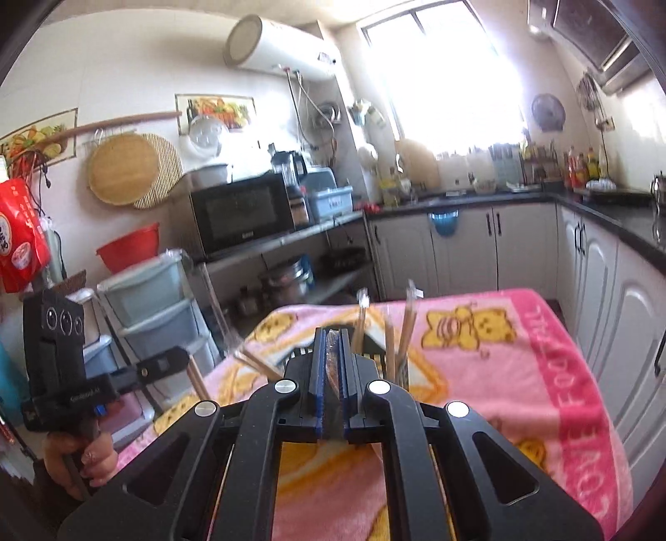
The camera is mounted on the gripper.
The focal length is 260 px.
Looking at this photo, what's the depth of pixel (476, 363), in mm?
374 millimetres

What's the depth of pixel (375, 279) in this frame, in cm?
179.6 centimetres

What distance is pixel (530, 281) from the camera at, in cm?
117.5 centimetres

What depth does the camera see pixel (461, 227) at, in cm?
134.2 centimetres

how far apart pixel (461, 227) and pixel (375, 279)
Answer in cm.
71.2 centimetres

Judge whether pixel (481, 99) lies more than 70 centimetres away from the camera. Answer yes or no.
yes

